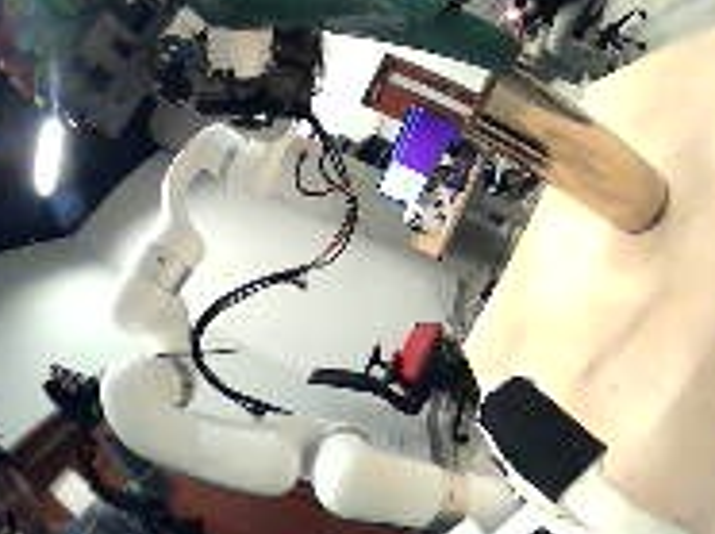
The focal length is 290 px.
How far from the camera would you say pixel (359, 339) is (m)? approximately 2.512 m
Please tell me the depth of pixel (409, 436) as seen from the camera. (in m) approximately 2.088 m
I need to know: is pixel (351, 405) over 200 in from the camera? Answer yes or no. no
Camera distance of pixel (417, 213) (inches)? approximately 55.0 in
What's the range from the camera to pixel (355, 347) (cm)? approximately 246.7 cm
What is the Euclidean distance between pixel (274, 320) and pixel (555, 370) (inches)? approximately 92.1 in
